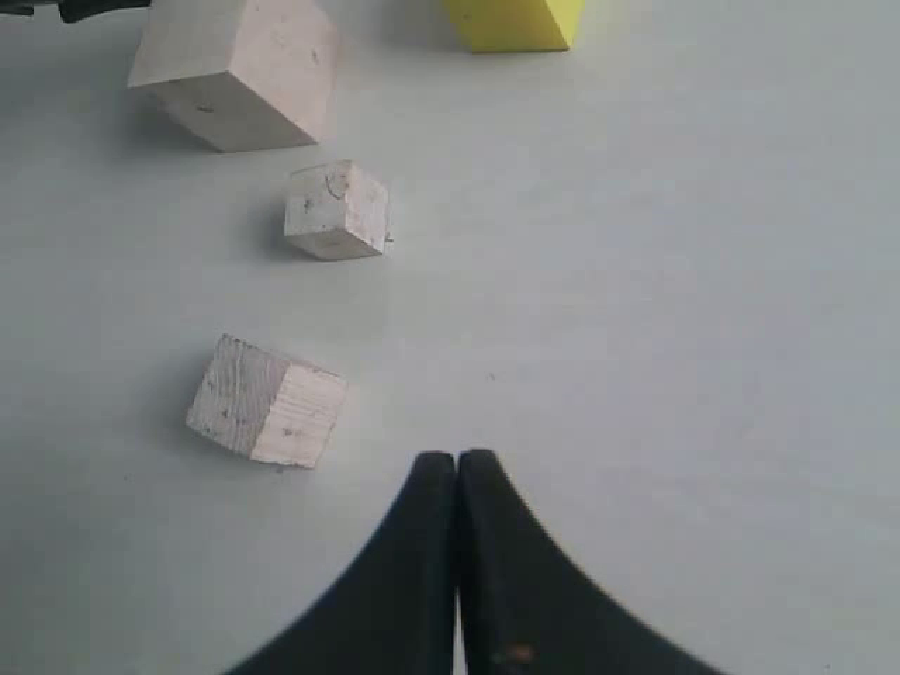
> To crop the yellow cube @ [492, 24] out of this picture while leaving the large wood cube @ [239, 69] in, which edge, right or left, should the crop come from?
right
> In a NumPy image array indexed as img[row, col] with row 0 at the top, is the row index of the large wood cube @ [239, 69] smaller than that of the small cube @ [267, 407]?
yes
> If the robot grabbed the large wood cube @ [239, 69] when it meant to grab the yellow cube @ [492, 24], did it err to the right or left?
left
